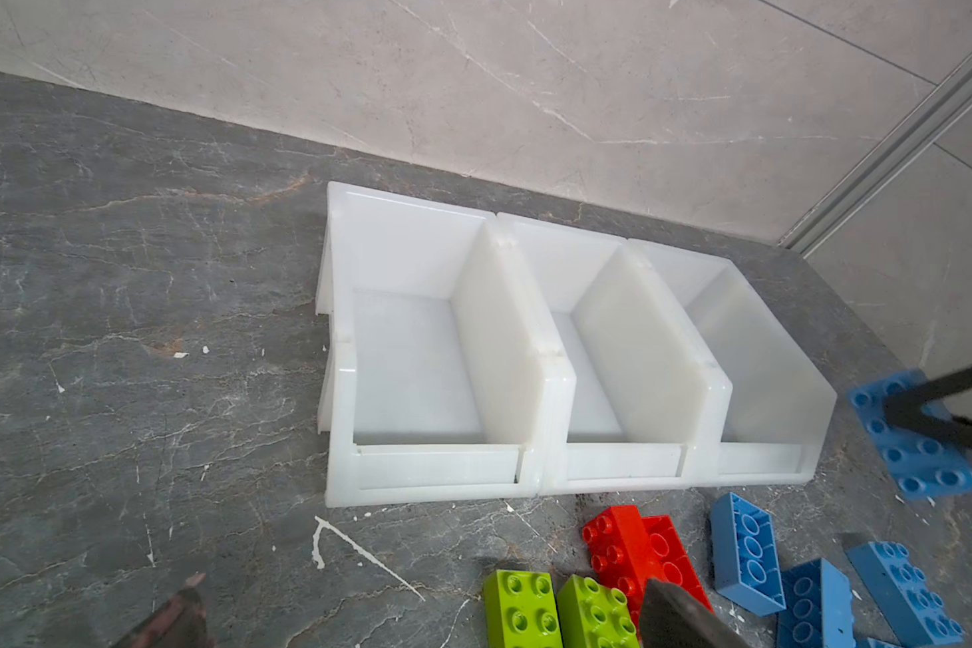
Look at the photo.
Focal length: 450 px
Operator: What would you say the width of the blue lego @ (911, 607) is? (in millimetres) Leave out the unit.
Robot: 38
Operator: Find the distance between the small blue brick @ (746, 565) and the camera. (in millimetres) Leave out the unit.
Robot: 282
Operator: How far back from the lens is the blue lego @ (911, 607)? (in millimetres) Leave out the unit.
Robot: 311
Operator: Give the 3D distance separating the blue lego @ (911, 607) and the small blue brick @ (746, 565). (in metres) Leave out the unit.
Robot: 0.144
